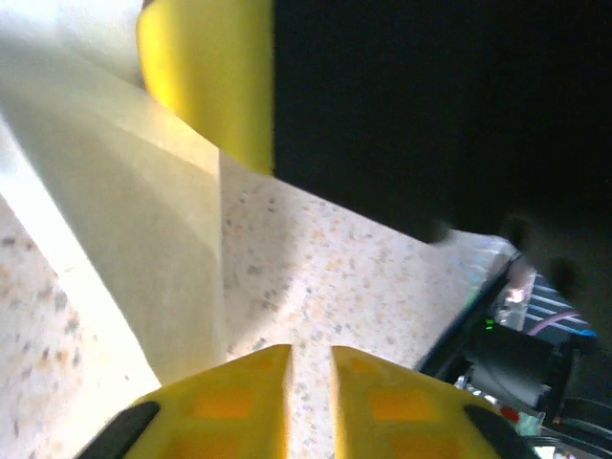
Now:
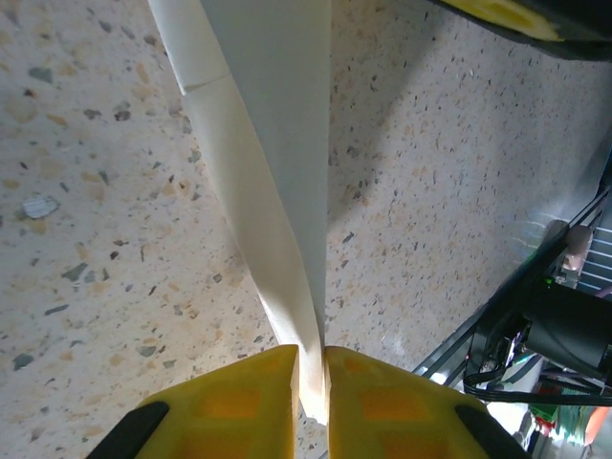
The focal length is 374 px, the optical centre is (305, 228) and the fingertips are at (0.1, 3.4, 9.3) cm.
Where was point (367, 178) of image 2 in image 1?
[274, 287]
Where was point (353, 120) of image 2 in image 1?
[252, 243]
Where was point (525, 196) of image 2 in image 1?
[457, 251]
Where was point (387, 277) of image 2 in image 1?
[309, 365]
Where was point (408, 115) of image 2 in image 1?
[315, 221]
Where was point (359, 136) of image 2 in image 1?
[260, 255]
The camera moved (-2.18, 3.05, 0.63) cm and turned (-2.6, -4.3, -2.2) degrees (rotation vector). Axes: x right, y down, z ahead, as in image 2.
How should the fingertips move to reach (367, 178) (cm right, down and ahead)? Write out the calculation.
Same point in image 1: (274, 287)
Lens distortion: small
Without the rotation = (274, 287) rotated by (2.6, 4.3, 2.2) degrees = (300, 269)
Disparity in y = 269 - 178 = 91 px
Pixels from centre = 269 - 228 = 41 px
Depth = (focal length × move down - pixels from centre × move ahead) / disparity = (374 × 3.05 - 41 × 0.63) / 91 = (1140.7 - 25.83) / 91 = 1114.87 / 91 = 12.3 cm
Right of the camera = (x - centre x) × depth / focal length = (367 - 305) × 12.3 / 374 = 2.0 cm
Down from the camera = (y - centre y) × depth / focal length = (178 - 228) × 12.3 / 374 = -1.6 cm
From the fingertips = (right, down, depth) - fingertips = (2.0, -1.6, 12.3) - (0.1, 3.4, 9.3) = (1.9, -5.0, 3.0) cm
Between the fingers? no
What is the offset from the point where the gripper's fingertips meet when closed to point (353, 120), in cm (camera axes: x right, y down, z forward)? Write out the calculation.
Same point in image 1: (252, 243)
Lens distortion: small
Without the rotation = (252, 243) rotated by (2.6, 4.3, 2.2) degrees = (280, 224)
Disparity in y = 224 - 120 = 104 px
Pixels from centre = 224 - 228 = -4 px
Depth = (focal length × move down - pixels from centre × move ahead) / disparity = (374 × 3.05 - (-4) × 0.63) / 104 = (1140.7 - (-2.52)) / 104 = 1143.22 / 104 = 11.0 cm
Right of the camera = (x - centre x) × depth / focal length = (353 - 305) × 11.0 / 374 = 1.4 cm
Down from the camera = (y - centre y) × depth / focal length = (120 - 228) × 11.0 / 374 = -3.2 cm
From the fingertips = (right, down, depth) - fingertips = (1.4, -3.2, 11.0) - (0.1, 3.4, 9.3) = (1.3, -6.6, 1.7) cm
Between the fingers? no
